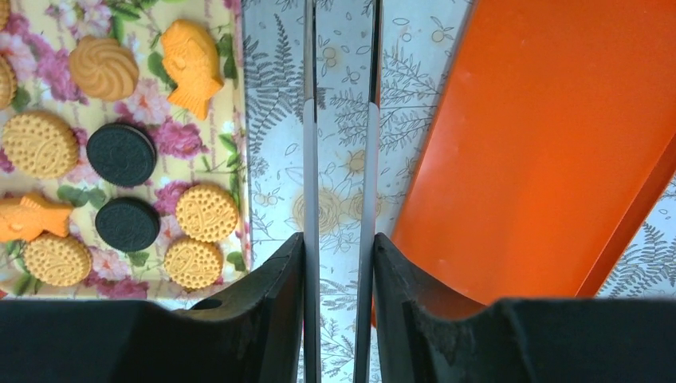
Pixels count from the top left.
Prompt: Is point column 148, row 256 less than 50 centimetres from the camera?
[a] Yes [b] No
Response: [a] Yes

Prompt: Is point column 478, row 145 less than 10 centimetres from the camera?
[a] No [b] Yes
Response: [a] No

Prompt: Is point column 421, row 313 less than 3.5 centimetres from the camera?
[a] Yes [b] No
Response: [b] No

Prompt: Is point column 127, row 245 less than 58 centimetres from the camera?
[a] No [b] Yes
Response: [b] Yes

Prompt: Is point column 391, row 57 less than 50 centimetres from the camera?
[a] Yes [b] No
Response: [a] Yes

